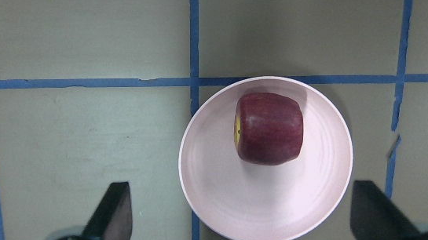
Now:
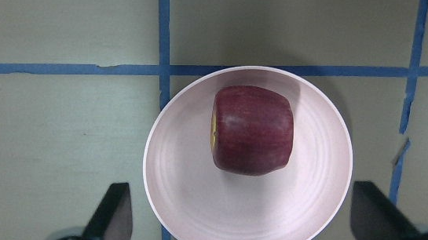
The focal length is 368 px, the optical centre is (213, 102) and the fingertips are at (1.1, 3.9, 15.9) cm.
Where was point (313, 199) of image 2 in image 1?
[321, 189]
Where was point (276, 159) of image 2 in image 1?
[290, 151]
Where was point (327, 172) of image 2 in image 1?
[332, 164]
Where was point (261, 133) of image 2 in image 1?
[278, 129]
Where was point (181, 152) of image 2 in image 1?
[209, 150]
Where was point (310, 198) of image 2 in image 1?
[318, 187]
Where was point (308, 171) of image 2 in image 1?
[315, 163]
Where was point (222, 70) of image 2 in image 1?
[242, 81]
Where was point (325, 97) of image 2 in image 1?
[328, 101]
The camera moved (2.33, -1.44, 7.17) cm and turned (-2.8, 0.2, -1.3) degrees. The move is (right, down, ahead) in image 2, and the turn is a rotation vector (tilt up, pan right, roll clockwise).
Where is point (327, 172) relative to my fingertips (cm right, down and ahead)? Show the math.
Same point in image 1: (332, 164)
Lens distortion: small
Corrected for the turn = (332, 164) rotated by (2.8, -0.2, 1.3) degrees = (329, 148)
Shift in y = 148 - 172 = -24 px
Pixels from centre = 148 - 102 = 46 px
Depth = (focal length * move down - pixels from centre * move ahead) / shift = (368 * (-1.44) - 46 * 7.17) / (-24) = (-529.92 - 329.82) / (-24) = -859.74 / (-24) = 35.8 cm
Right of the camera = (x - centre x) * depth / focal length = (327 - 213) * 35.8 / 368 = 11.1 cm
Down from the camera = (y - centre y) * depth / focal length = (172 - 102) * 35.8 / 368 = 6.8 cm
From the fingertips = (right, down, depth) - fingertips = (11.1, 6.8, 35.8) - (1.1, 3.9, 15.9) = (10.0, 2.9, 19.9) cm
If I closed now, would that point be between the fingertips? no
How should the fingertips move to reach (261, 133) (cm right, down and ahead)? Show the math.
Same point in image 1: (278, 129)
Lens distortion: small
Corrected for the turn = (278, 129) rotated by (2.8, -0.2, 1.3) degrees = (276, 112)
Shift in y = 112 - 133 = -21 px
Pixels from centre = 112 - 102 = 10 px
Depth = (focal length * move down - pixels from centre * move ahead) / shift = (368 * (-1.44) - 10 * 7.17) / (-21) = (-529.92 - 71.7) / (-21) = -601.62 / (-21) = 28.6 cm
Right of the camera = (x - centre x) * depth / focal length = (261 - 213) * 28.6 / 368 = 3.7 cm
Down from the camera = (y - centre y) * depth / focal length = (133 - 102) * 28.6 / 368 = 2.4 cm
From the fingertips = (right, down, depth) - fingertips = (3.7, 2.4, 28.6) - (1.1, 3.9, 15.9) = (2.6, -1.5, 12.7) cm
If I closed now, would that point be between the fingertips? no
